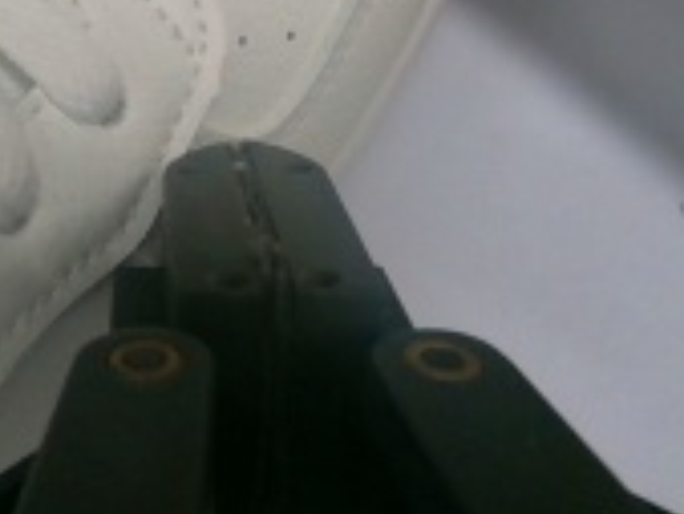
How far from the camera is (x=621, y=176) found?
174mm

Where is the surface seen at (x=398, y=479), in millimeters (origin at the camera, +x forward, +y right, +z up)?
(68, 4, -16)

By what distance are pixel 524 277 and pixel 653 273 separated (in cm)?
2.3

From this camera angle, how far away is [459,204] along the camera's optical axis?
0.17 m

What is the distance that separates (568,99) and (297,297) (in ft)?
0.35

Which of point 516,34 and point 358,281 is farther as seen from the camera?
point 516,34

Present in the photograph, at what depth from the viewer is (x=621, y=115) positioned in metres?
0.17

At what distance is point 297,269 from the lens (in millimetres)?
84

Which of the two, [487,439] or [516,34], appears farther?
[516,34]

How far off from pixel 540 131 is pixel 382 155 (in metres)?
0.03

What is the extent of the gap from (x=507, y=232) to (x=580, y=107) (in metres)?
0.03

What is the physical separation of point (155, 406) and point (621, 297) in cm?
12.5

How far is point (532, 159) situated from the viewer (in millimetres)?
172

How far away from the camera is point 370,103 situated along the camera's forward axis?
0.515ft

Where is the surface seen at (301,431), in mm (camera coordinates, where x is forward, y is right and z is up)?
(81, -4, -15)

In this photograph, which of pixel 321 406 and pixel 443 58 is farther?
pixel 443 58

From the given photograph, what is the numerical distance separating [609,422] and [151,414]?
0.411 ft

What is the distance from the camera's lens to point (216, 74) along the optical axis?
0.437ft

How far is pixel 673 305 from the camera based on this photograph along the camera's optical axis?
0.574 feet

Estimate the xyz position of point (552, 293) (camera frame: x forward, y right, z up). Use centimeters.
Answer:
(17.2, 3.7, -0.6)

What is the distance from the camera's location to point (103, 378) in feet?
0.22
